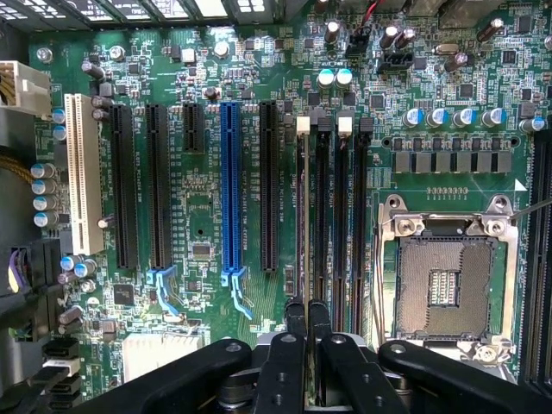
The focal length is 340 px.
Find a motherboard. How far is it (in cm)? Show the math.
Position in the image: (336, 155)
Endpoints: (37, 207), (532, 186)
Size in pixels = sqrt((532 - 37)**2 + (207 - 186)**2) = 495 px
True size ~ 27.1 cm
Distance = focal length * true size / size in pixels = 340 * 27.1 / 495 = 18.6 cm
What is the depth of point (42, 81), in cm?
18.4
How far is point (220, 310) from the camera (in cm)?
19.7
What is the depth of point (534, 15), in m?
0.172
